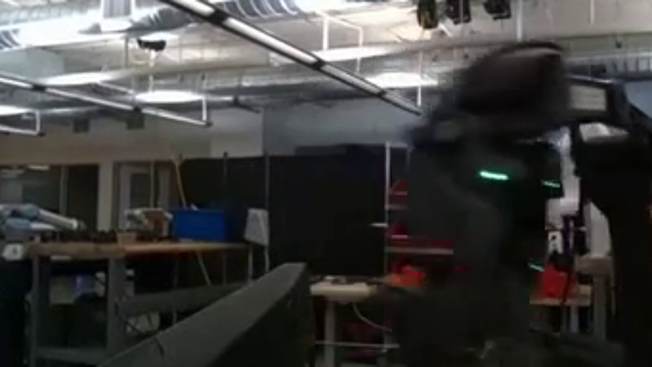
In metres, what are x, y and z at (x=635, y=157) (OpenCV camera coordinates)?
(0.310, -0.026, 0.577)

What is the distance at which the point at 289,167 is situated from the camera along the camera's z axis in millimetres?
4007

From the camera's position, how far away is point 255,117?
17.425ft

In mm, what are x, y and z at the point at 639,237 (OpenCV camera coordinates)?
(329, 57, 604)

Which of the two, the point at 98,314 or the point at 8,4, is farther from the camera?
the point at 8,4

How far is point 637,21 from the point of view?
13.365 feet

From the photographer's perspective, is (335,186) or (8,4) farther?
(8,4)

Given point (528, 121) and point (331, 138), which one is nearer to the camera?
point (528, 121)

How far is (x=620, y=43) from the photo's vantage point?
435.0 centimetres

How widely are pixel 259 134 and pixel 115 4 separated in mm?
1445

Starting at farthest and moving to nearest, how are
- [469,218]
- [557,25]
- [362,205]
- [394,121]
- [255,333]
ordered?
1. [394,121]
2. [557,25]
3. [362,205]
4. [469,218]
5. [255,333]

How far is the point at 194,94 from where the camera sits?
5.275 m

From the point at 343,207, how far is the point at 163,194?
6.469ft

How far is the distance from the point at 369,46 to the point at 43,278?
2.680m

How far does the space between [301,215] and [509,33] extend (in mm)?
2086

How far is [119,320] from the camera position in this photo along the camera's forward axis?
11.606 ft

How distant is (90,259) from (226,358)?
3915 millimetres

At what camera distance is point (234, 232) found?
3.943m

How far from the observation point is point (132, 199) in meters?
5.223

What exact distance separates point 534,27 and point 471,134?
4.382m

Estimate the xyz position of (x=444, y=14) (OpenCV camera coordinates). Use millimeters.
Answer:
(832, -1181, 4257)

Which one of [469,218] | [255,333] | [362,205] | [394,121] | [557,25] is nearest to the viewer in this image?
[255,333]

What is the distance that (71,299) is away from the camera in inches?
148.82
